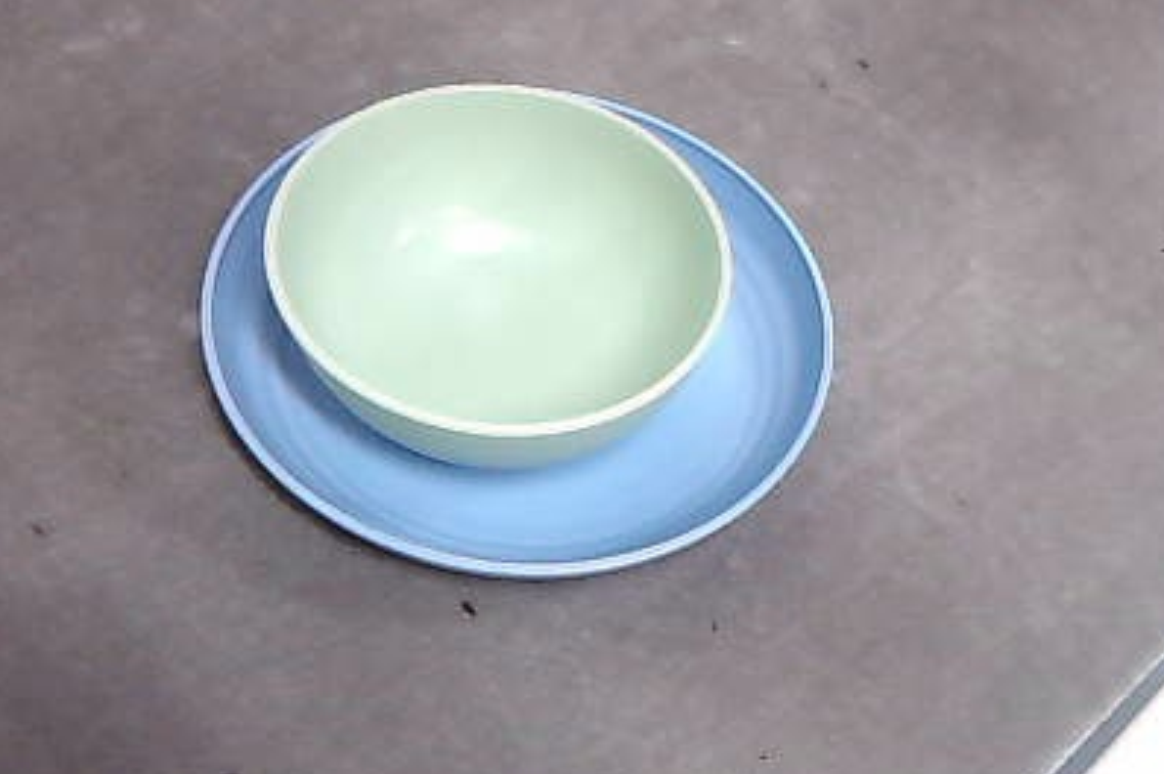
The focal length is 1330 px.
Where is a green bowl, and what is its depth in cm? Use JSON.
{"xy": [496, 265], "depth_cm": 46.5}
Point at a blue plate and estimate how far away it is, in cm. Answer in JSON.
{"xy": [614, 508], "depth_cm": 42.1}
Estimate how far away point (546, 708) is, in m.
0.39
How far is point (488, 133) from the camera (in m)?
0.45
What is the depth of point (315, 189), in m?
0.42
